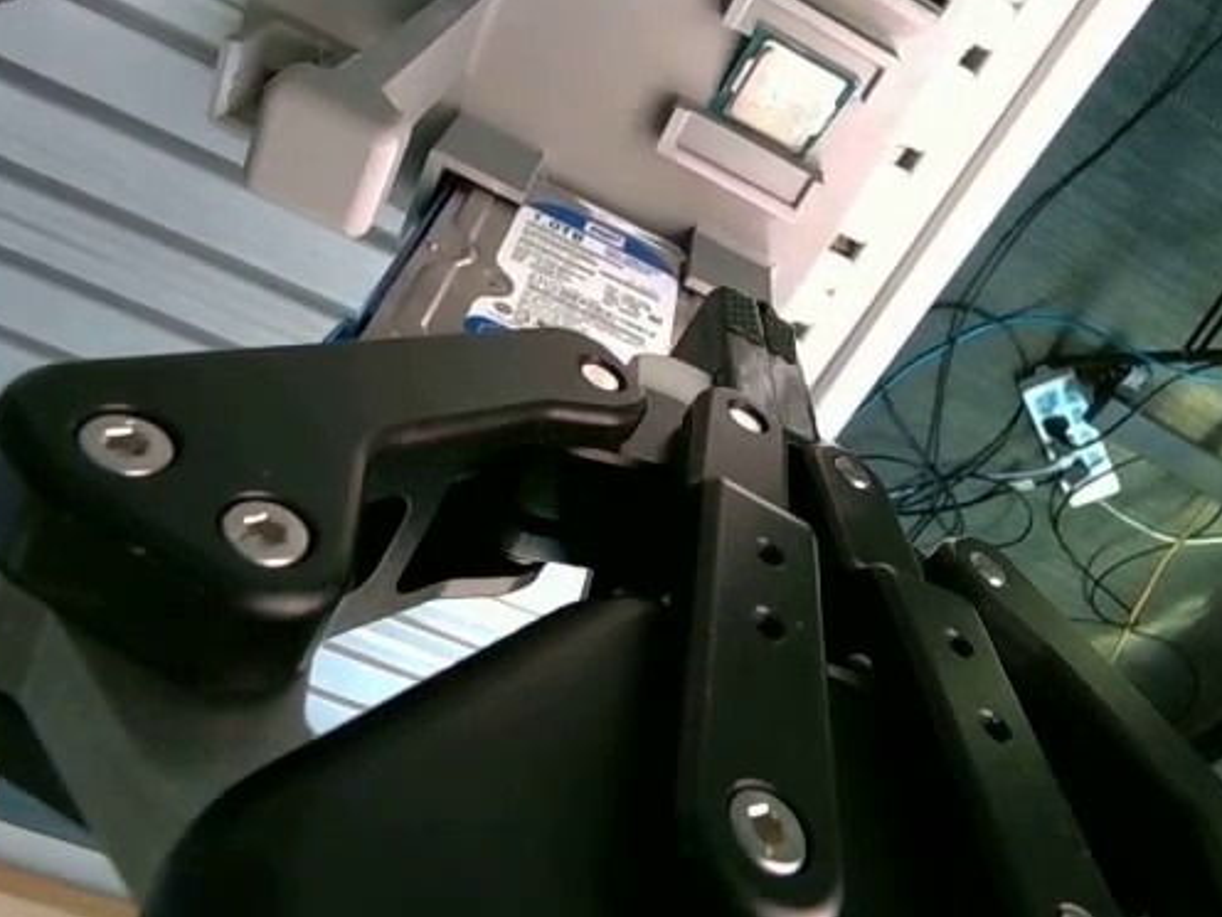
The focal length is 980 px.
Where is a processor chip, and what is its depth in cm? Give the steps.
Pixel: (784, 92)
Edges: (734, 67), (832, 120)
Size in pixels = √((832 − 734)² + (120 − 67)²) = 111 px
Physical size ≈ 3.7 cm
Distance from the camera = focal length × physical size / size in pixels = 980 × 3.7 / 111 = 32.7 cm
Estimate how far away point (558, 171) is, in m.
0.353
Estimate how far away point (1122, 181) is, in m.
1.193
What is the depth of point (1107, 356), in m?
1.282
